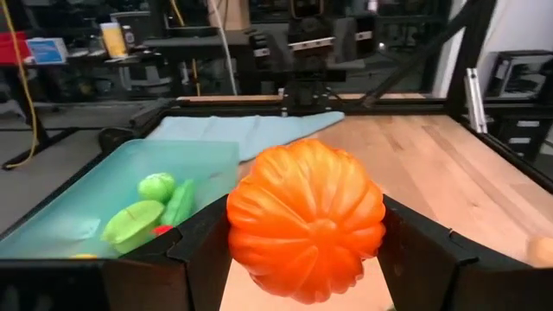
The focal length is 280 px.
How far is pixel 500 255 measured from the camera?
0.062 metres

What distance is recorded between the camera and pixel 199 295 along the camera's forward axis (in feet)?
0.220

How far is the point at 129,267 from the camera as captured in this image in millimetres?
41

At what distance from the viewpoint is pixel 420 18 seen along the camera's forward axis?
11.190ft

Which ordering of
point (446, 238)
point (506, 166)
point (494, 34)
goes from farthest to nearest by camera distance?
point (494, 34) → point (506, 166) → point (446, 238)

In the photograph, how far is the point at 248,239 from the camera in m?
0.083

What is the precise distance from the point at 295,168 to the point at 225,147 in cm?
36.1

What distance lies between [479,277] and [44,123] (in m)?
3.892

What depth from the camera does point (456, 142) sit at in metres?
0.567

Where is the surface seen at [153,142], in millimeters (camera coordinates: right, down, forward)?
(-204, -25, 451)

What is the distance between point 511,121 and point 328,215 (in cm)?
82.9

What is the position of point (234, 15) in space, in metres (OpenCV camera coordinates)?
(-0.182, -0.582, 1.136)

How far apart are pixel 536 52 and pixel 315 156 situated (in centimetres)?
399.0

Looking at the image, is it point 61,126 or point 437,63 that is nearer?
point 61,126

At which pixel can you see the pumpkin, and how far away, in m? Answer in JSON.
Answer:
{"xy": [304, 219], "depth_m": 0.082}

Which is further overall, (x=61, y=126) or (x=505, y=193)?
(x=61, y=126)

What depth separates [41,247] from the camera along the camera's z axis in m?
0.306

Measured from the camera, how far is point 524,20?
2.710 m
